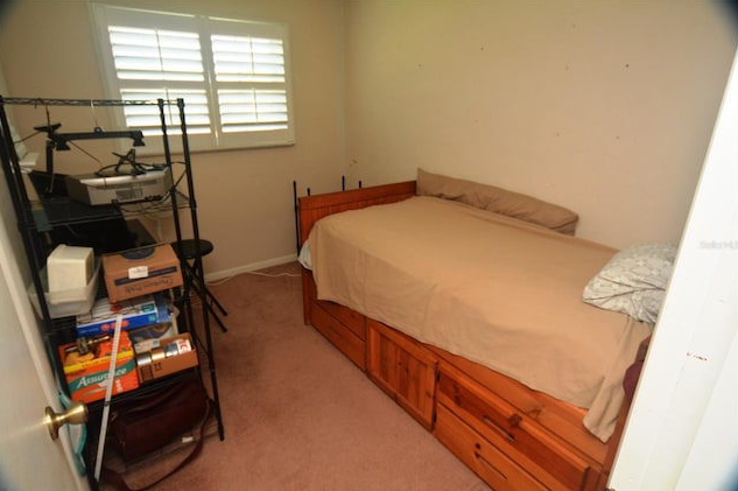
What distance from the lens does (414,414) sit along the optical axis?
190 centimetres

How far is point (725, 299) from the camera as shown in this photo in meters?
0.39

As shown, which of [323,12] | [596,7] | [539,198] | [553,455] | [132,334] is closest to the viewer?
[553,455]

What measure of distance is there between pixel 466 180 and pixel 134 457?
2422 millimetres

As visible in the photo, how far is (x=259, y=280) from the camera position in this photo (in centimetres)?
338

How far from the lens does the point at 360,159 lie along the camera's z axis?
3696 millimetres

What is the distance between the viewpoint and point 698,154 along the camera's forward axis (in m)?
1.67

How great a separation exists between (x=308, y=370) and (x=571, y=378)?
58.4 inches

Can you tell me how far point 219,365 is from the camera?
2293 mm

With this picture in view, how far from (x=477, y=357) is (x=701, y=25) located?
1.66 m

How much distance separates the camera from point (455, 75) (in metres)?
2.66

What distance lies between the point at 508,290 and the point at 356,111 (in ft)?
8.70

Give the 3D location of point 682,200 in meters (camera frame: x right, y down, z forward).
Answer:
(1.42, -0.21, 1.74)

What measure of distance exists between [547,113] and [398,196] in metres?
1.13

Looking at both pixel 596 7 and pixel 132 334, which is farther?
pixel 596 7

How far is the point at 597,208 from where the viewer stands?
6.75ft

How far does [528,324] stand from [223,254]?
2723 millimetres

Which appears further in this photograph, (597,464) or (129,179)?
(129,179)

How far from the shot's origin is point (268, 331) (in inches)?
104

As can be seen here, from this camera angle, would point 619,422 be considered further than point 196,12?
No

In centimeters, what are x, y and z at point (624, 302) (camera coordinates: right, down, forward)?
(87, 20, 132)

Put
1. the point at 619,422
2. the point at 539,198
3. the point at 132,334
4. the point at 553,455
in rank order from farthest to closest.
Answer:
1. the point at 539,198
2. the point at 132,334
3. the point at 553,455
4. the point at 619,422

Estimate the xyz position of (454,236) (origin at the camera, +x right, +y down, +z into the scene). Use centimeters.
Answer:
(46, -5, 210)
